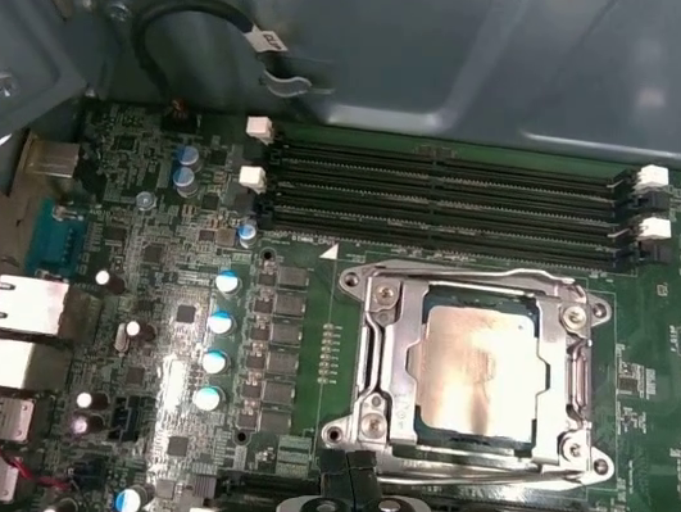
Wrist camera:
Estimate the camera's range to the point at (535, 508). 172 mm
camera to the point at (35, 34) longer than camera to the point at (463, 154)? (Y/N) N
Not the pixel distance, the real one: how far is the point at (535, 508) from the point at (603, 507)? 25 mm
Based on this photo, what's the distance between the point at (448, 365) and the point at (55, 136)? 164 mm
